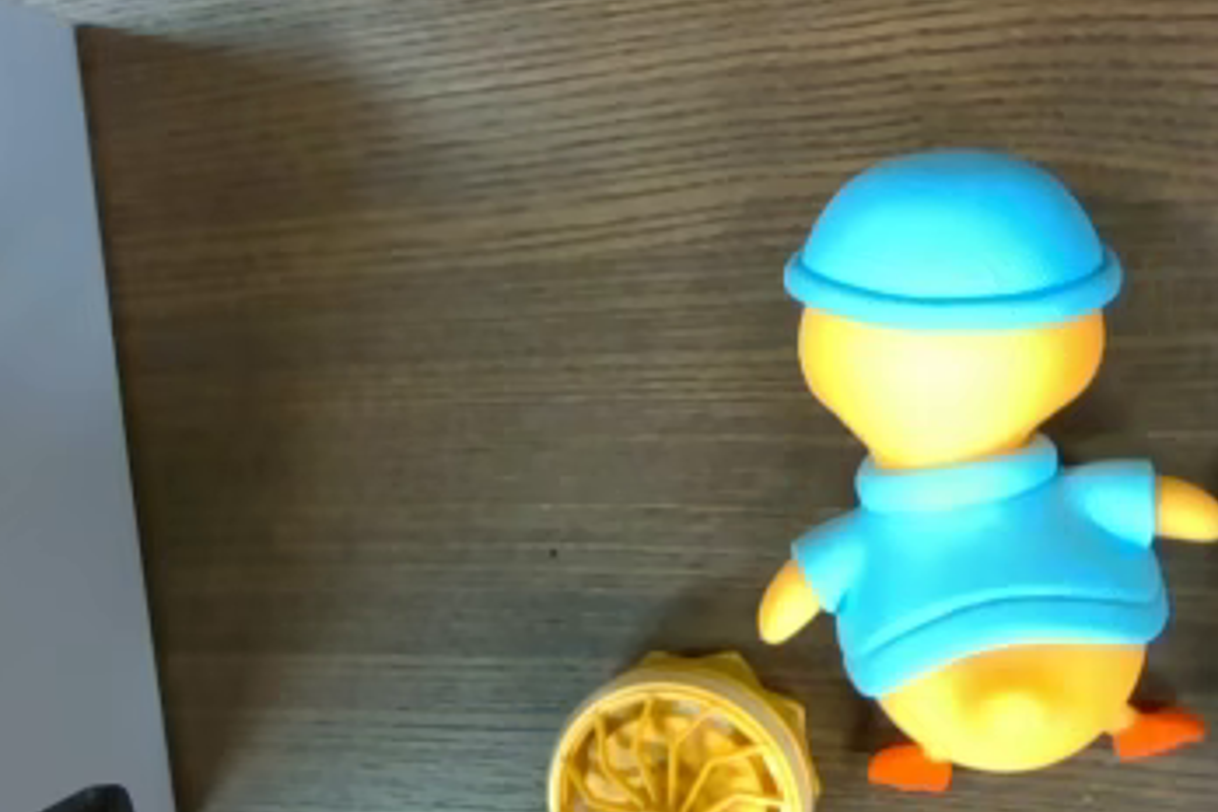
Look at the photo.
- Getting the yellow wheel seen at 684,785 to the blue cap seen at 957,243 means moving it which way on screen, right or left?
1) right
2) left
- 1)
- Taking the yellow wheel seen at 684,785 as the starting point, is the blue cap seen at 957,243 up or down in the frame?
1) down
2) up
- 2)
